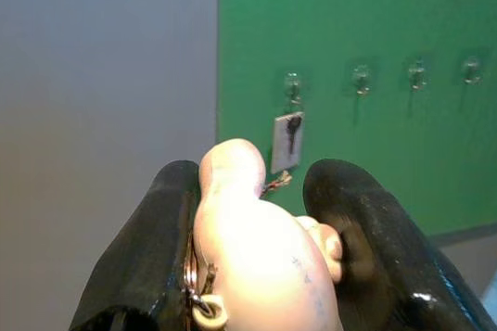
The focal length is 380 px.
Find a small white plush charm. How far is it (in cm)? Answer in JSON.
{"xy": [273, 260], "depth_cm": 6.1}
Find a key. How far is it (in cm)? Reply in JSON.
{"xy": [294, 121], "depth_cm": 50.0}
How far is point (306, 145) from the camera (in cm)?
52.3
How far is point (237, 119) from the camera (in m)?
0.482
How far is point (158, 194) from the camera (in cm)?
7.9
